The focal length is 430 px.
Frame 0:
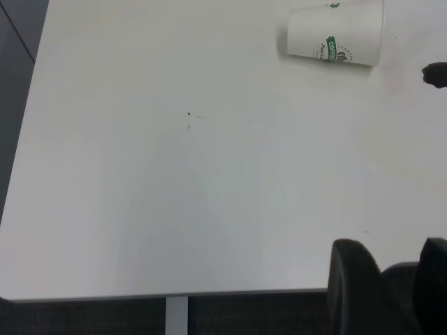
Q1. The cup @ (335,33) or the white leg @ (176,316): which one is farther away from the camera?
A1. The white leg.

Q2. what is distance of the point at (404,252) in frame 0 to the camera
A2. 0.462m.

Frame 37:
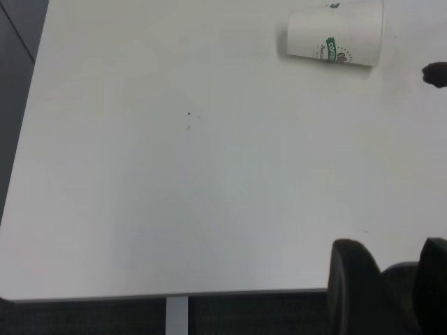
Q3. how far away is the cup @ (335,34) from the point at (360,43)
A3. 0.034m.

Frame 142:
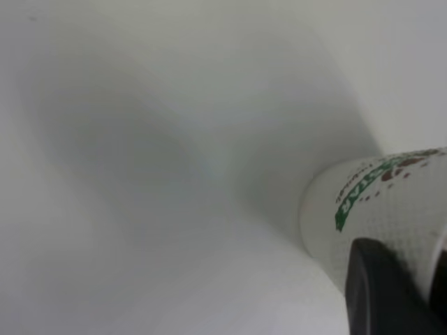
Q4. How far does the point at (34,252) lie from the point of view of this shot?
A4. 0.202m.

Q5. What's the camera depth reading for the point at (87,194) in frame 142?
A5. 0.206m.

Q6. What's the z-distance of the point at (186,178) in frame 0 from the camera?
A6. 0.503m.

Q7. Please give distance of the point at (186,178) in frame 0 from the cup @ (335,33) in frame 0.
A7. 0.258m.

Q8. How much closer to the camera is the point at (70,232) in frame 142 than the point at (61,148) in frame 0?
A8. 0.317m.

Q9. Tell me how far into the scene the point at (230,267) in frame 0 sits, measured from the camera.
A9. 0.455m.

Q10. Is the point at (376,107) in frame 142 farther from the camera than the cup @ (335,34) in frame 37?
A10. No.

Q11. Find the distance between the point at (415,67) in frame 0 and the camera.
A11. 0.581m.

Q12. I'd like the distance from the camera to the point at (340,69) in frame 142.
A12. 0.226m.

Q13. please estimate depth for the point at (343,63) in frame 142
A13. 0.226m.

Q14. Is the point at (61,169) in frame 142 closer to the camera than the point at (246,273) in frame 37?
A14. Yes.

